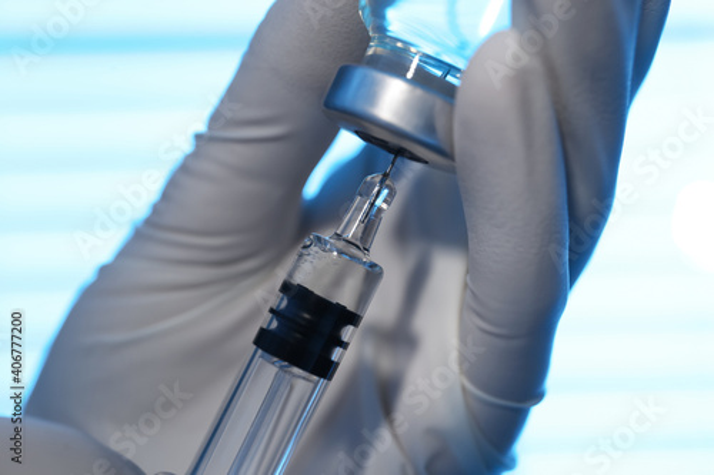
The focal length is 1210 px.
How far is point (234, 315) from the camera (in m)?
0.188
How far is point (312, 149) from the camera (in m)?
0.181
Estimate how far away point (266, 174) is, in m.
0.181
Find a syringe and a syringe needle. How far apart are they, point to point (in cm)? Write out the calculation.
Syringe: pixel (300, 343), depth ≈ 15.0 cm
Syringe needle: pixel (379, 190), depth ≈ 15.4 cm
Offset across the image ≈ 2.1 cm
Depth offset = 15.4 - 15.0 = 0.4 cm
Total distance = √(offset across the image² + depth offset²) = √(2.1² + 0.4²) = 2.1 cm
